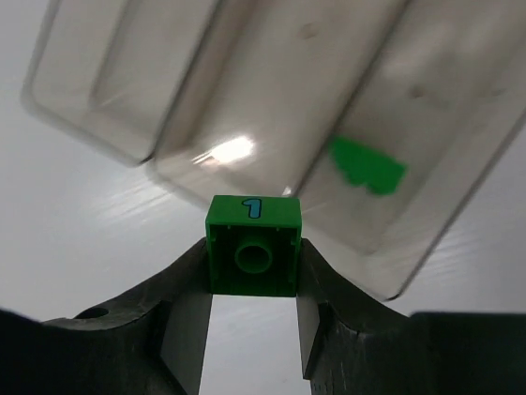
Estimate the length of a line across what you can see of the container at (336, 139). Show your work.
Real size ~ 29.5 cm
Opposite edges: (82, 139), (512, 139)
Size in the image = 512 - 82 = 430 px
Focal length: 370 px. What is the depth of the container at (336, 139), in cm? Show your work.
Distance from the camera = focal length * real size / size in the image = 370 * 29.5 / 430 = 25.4 cm
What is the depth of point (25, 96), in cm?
26.3
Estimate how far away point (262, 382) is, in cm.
29.7
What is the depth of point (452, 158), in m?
0.242
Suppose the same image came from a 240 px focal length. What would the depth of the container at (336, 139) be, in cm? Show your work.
Distance from the camera = focal length * real size / size in the image = 240 * 29.5 / 430 = 16.5 cm
